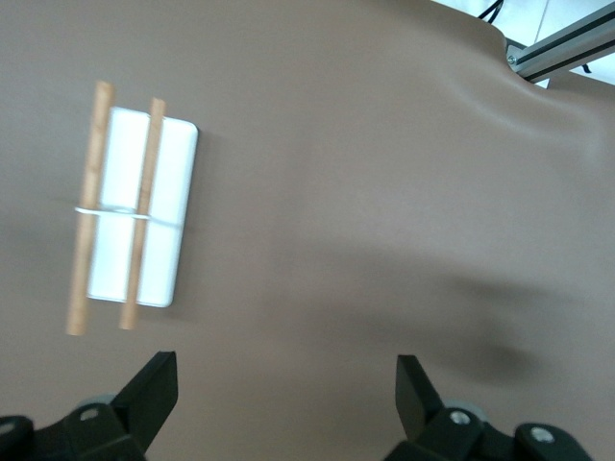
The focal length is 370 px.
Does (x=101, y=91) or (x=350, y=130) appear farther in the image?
(x=350, y=130)

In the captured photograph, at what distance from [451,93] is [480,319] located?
0.344m

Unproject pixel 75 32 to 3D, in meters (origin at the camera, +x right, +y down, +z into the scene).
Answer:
(-0.285, -0.246, 0.448)

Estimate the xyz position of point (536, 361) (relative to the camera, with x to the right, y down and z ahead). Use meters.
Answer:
(0.368, 0.207, 0.600)

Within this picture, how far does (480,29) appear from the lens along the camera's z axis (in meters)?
0.537

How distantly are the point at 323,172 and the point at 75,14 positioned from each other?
0.358 m

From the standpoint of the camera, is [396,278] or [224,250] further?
[396,278]

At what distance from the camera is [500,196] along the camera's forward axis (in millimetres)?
564

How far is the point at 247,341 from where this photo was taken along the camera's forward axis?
51.6 cm

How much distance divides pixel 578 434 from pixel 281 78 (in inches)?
29.46

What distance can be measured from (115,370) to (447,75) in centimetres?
61.5

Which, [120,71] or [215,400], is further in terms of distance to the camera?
[215,400]

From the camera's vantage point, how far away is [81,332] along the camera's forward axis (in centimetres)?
35.7

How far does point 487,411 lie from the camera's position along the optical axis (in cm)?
59.2

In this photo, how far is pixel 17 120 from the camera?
0.445m

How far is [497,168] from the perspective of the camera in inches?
22.03

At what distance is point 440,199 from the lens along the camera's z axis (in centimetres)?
54.8

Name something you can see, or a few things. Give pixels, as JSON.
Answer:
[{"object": "rack", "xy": [131, 221]}]
